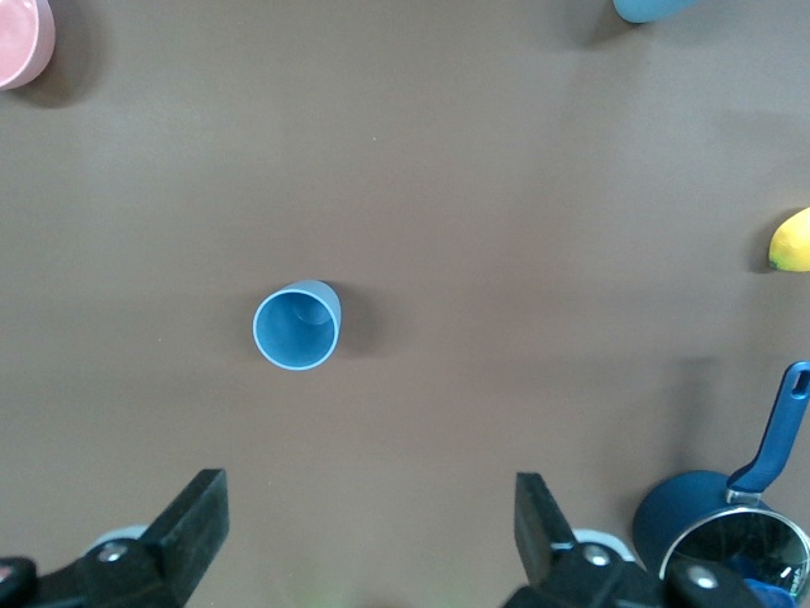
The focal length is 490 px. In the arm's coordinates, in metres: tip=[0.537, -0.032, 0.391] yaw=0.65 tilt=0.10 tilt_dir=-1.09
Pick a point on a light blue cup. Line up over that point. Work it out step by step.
Light blue cup: pixel (296, 323)
Where the gripper would land: (400, 285)
Offset right in the image ≈ -0.116 m
Offset up in the image ≈ -0.041 m
Image right, in the arm's axes = (cos(yaw), sin(yaw)) = (cos(0.65), sin(0.65)) = (0.796, 0.605)
Image up, in the arm's axes = (-sin(yaw), cos(yaw)) = (-0.605, 0.796)
Move = offset right × image right + offset up × image up = -0.116 × (0.796, 0.605) + (-0.041) × (-0.605, 0.796) = (-0.068, -0.103) m
New position = tip + move = (0.537, -0.032) + (-0.068, -0.103) = (0.469, -0.135) m
Length of the move = √((-0.068)² + (-0.103)²) = 0.123 m
Already lined up (within 0.02 m)? 0.123 ≥ 0.02, so no
